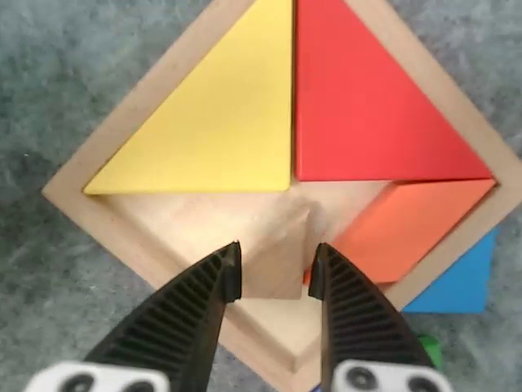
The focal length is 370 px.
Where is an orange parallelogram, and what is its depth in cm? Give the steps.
Pixel: (400, 229)
Edges: (387, 186), (440, 240)
Span in the image = sqrt((440 - 387)**2 + (240 - 186)**2) = 76 px
Physical span ~ 2.6 cm
Distance = focal length * physical span / span in the image = 370 * 2.6 / 76 = 12.7 cm
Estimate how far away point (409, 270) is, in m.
0.134
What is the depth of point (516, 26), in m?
0.126
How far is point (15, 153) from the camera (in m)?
0.130
